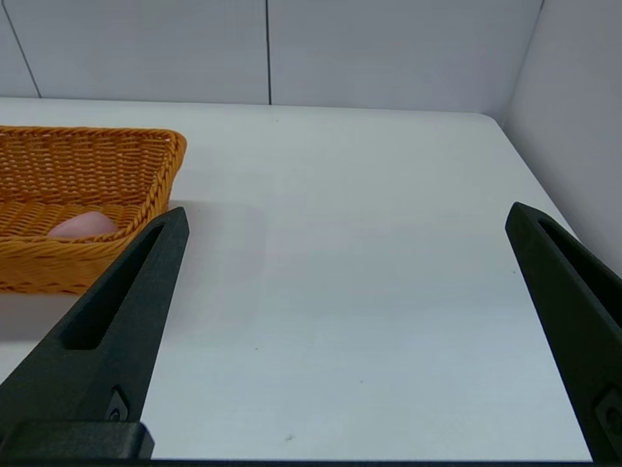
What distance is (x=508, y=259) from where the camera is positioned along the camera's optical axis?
0.404m

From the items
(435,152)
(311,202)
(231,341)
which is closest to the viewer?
(231,341)

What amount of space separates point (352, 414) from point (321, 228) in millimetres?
202

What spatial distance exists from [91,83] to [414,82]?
52.0cm

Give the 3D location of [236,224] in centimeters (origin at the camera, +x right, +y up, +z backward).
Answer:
(-7.9, 1.0, -44.3)

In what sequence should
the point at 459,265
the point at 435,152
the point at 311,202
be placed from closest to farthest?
the point at 459,265
the point at 311,202
the point at 435,152

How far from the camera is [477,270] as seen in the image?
0.392 m

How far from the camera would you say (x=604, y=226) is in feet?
1.451

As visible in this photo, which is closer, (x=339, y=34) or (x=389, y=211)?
(x=389, y=211)

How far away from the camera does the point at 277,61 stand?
25.11 inches

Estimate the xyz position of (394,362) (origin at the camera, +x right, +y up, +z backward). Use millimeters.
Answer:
(62, -97, -314)

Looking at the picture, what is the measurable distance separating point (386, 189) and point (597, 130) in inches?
9.32

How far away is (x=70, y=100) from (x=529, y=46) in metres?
0.728

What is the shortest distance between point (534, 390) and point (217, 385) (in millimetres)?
226

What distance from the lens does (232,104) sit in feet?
2.263

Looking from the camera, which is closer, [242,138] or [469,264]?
[469,264]

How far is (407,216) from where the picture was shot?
0.456m

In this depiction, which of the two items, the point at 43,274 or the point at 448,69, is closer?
the point at 43,274

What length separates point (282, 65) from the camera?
0.642 metres

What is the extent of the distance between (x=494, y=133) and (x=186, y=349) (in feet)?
1.739

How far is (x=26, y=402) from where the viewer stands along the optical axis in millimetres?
65

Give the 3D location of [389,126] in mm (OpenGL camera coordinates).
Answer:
(118, 160, -631)

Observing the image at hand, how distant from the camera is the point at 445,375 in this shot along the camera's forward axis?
0.306 meters
